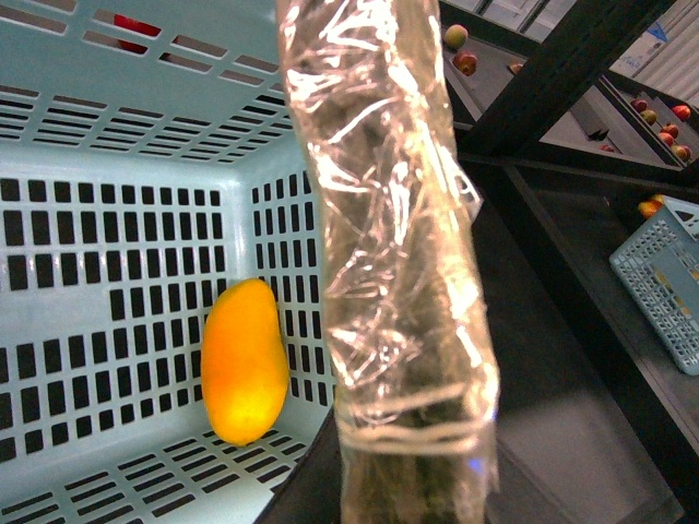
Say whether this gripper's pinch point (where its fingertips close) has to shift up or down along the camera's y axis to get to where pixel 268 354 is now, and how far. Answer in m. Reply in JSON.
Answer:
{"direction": "down", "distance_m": 0.042}

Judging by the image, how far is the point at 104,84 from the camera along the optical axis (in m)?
0.20

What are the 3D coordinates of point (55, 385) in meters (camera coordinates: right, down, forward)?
(-0.183, 0.074, 0.269)

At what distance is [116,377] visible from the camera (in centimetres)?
29.1

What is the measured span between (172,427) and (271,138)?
220mm

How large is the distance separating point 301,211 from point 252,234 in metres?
0.06

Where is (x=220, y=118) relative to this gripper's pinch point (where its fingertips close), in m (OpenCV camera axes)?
(-0.085, -0.104, 0.148)

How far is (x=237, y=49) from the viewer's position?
0.18 metres

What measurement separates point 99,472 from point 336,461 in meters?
0.27

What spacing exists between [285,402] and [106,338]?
0.13 metres

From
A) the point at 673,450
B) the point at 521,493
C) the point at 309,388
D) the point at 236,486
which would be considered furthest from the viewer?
the point at 673,450

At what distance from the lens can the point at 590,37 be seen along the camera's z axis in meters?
0.79

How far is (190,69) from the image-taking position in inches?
7.52

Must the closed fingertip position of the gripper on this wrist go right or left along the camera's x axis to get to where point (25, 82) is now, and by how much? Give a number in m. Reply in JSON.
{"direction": "left", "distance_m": 0.147}

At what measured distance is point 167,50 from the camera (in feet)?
0.57

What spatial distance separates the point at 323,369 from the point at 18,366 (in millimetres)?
184

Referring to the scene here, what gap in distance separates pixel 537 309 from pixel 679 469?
341mm

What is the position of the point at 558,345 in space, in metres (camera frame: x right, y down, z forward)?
(0.393, 0.147, 0.816)

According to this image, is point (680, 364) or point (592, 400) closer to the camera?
point (592, 400)

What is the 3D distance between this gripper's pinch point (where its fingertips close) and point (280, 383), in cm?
21.9

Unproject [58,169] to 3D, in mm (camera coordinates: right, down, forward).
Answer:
(-186, -63, 276)

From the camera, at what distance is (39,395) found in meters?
0.26

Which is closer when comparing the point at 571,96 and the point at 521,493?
the point at 521,493

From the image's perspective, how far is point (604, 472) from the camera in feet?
2.25

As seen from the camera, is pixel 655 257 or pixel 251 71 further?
pixel 655 257

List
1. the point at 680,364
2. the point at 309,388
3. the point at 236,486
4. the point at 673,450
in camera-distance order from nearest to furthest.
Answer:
the point at 236,486 → the point at 309,388 → the point at 673,450 → the point at 680,364

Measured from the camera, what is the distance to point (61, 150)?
0.28 metres
